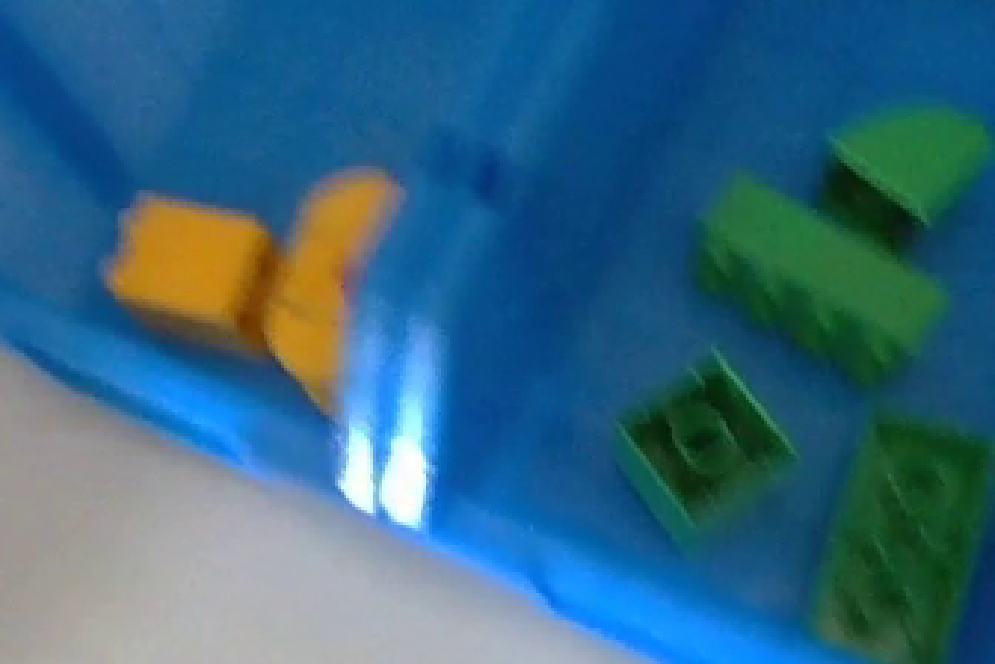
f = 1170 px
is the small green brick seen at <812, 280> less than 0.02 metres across No
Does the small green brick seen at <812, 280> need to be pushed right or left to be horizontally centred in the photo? Left
